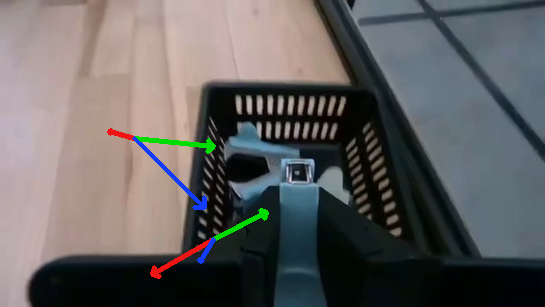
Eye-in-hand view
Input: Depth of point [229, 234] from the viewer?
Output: About 6.7 centimeters.
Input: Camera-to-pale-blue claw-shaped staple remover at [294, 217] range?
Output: Depth: 8.8 centimeters.
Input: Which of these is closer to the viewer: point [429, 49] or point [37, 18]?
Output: It looks like point [37, 18] is nearer.
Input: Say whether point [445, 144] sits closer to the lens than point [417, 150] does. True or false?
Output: False.
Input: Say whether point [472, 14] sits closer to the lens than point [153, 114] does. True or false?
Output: False.
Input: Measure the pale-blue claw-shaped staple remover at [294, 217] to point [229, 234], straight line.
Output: My estimate is 2.7 centimeters.
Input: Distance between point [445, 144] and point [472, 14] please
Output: Roughly 111.5 centimeters.
